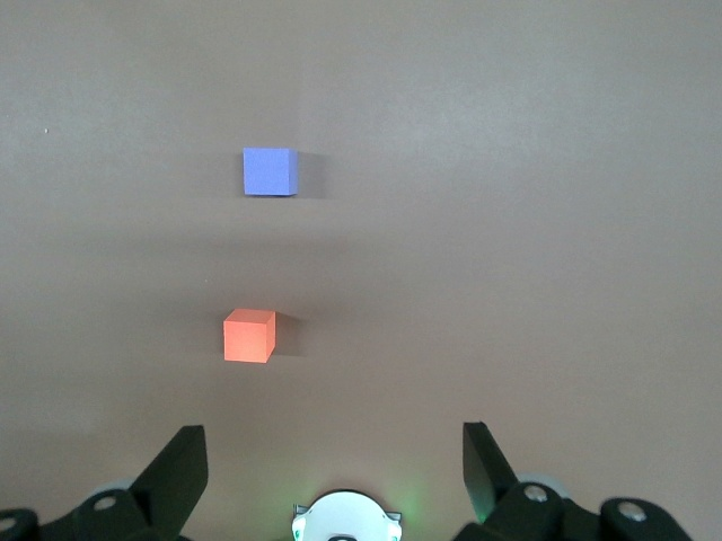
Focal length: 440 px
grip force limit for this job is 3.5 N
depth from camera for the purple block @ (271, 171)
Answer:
I'd estimate 56.8 centimetres.
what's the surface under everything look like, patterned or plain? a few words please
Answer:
plain, smooth greyish
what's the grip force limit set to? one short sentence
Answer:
the grip force limit is 3.5 N.
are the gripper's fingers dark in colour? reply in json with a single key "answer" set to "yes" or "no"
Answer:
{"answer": "yes"}
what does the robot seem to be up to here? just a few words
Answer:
picking up or moving blocks
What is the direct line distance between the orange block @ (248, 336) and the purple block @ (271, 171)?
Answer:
I get 23.3 centimetres.
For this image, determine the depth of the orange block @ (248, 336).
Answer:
The camera is 62.3 centimetres from the orange block @ (248, 336).
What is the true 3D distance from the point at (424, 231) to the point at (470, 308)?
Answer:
Just about 13.6 centimetres.
